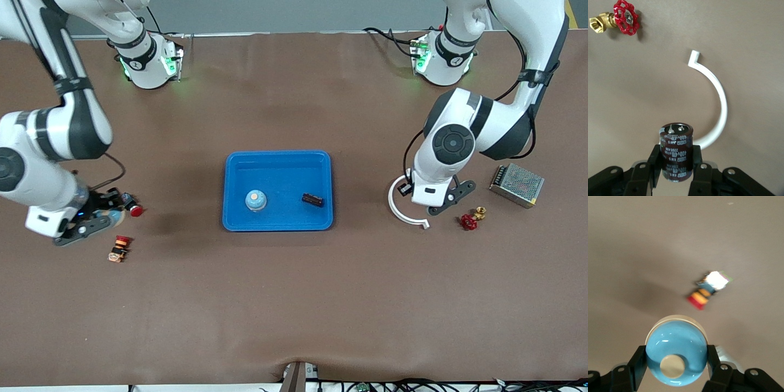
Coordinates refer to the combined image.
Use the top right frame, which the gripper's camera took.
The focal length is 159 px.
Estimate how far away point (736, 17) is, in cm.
24.2
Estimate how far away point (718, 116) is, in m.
0.28
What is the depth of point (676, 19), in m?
0.26
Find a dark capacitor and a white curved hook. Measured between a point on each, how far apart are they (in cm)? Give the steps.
Dark capacitor: at (676, 153), depth ≈ 13.6 cm
White curved hook: at (723, 106), depth ≈ 25.3 cm
Gap in the image plane ≈ 7.7 cm
Depth gap = 25.3 - 13.6 = 11.7 cm
Distance = √(gap in the image plane² + depth gap²) = √(7.7² + 11.7²) = 14.0 cm
